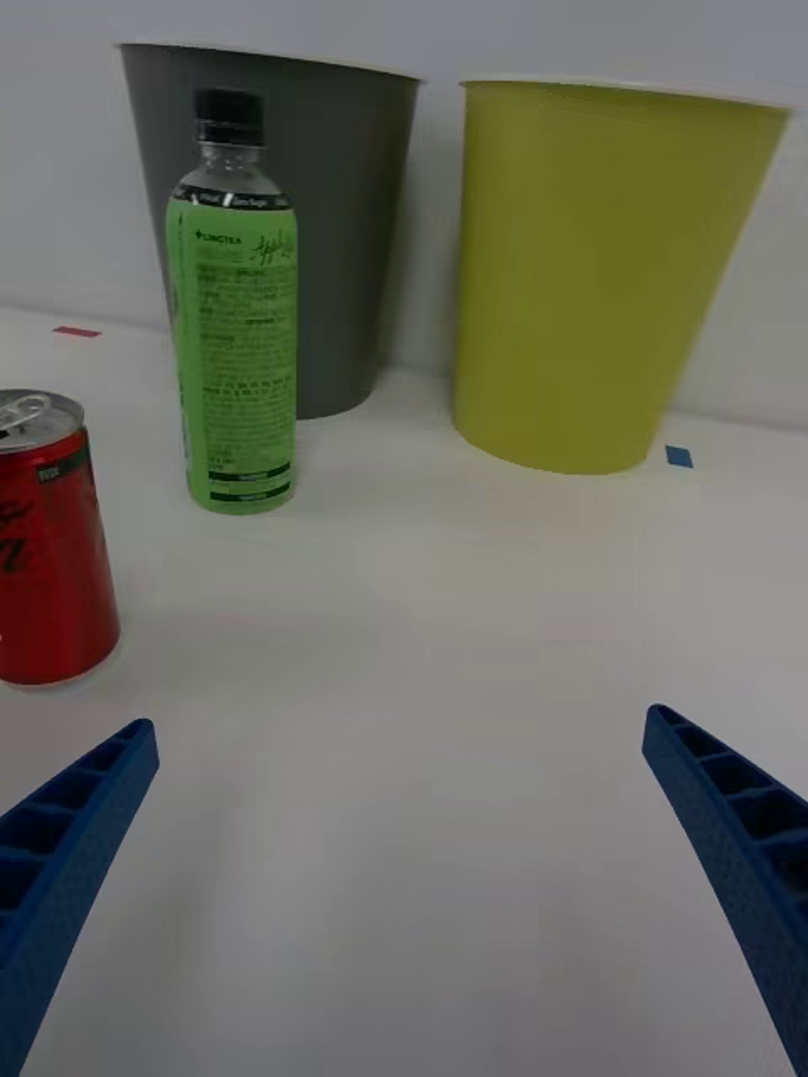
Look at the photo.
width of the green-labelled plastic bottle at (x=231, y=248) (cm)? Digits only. 6.0
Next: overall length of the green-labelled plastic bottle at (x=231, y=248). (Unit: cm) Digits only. 20.3
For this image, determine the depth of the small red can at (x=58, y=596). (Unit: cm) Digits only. 23.6
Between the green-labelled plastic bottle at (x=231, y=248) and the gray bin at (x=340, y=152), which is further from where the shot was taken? gray bin
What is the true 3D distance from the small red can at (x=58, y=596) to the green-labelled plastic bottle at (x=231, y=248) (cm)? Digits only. 17.3
